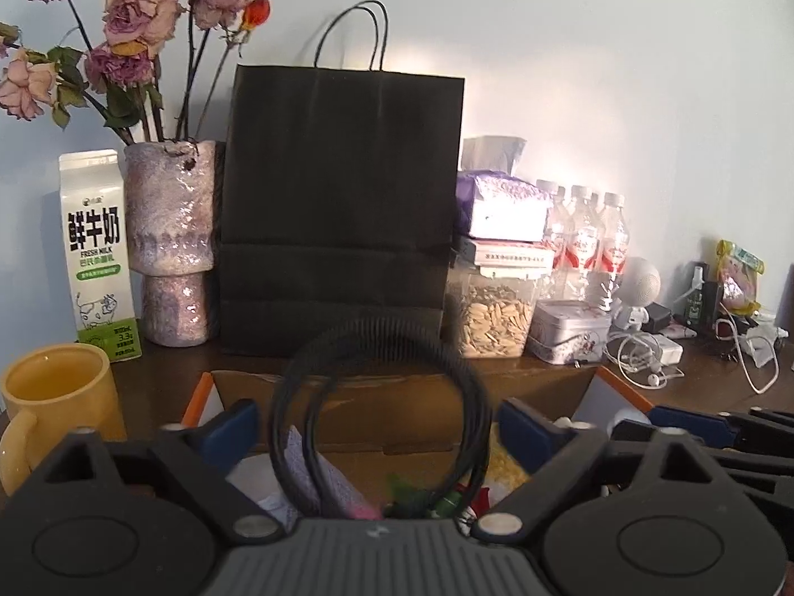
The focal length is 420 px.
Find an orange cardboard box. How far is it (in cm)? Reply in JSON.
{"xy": [398, 411], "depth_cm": 31.3}
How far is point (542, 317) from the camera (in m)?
0.512
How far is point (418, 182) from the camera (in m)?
0.433
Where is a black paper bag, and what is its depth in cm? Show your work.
Location: (341, 208)
Edge pixels: (222, 207), (453, 222)
Apparent span = √((453 - 222)² + (222 - 207)²) = 231 px
Real span ≈ 25.0 cm
Depth = focal length · real span / apparent span = 420 · 25.0 / 231 = 45.5 cm
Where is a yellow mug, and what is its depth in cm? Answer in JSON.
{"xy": [57, 409], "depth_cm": 20.6}
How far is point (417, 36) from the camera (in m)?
0.479
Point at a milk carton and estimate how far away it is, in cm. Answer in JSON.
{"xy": [98, 251], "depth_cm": 36.2}
